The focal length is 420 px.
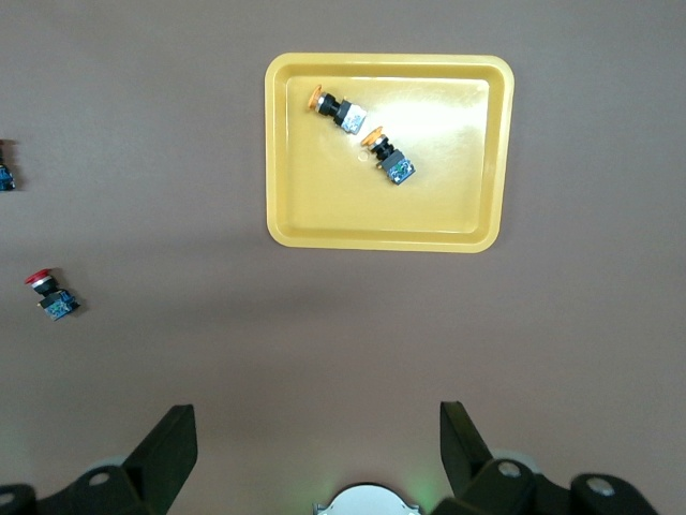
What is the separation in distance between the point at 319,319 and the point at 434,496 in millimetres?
378

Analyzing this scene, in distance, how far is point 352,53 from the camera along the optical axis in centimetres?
57.1

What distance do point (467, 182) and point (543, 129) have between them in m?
0.126

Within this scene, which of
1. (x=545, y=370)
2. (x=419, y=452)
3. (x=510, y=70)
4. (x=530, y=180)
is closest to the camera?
(x=510, y=70)

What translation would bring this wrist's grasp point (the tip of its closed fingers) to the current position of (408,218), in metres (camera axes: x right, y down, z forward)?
(0.105, -0.120, 0.454)

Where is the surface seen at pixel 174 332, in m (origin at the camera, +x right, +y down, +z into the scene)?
(-0.281, 0.119, 0.677)

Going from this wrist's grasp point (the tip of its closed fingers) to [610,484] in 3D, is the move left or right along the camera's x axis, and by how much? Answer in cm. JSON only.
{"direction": "right", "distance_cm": 7.1}

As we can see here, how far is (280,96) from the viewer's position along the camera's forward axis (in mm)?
577

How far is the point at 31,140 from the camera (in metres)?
0.621

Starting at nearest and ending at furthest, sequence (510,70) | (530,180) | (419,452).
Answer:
(510,70) < (530,180) < (419,452)

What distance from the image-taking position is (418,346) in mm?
659

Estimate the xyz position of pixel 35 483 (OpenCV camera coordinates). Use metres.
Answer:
(-0.569, 0.412, 0.758)

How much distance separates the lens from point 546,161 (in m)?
0.588

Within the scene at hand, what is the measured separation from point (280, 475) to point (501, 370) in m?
0.422

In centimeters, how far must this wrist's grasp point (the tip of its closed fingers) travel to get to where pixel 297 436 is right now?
59.9

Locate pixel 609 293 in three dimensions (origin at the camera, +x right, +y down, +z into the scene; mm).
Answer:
(400, 52, 623)

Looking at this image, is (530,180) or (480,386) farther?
(480,386)

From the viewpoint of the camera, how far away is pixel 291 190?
61.6 cm

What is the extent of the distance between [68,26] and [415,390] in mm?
750

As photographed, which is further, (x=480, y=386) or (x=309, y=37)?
(x=480, y=386)

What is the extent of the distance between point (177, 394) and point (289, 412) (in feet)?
0.638

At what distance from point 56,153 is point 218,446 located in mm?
542

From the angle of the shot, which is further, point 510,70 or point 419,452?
point 419,452

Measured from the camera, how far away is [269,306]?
25.91 inches

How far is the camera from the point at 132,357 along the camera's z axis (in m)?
0.691

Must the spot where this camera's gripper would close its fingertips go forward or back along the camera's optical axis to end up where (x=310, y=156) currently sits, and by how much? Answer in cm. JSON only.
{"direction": "forward", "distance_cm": 44.0}

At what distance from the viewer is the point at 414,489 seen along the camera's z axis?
0.717 meters
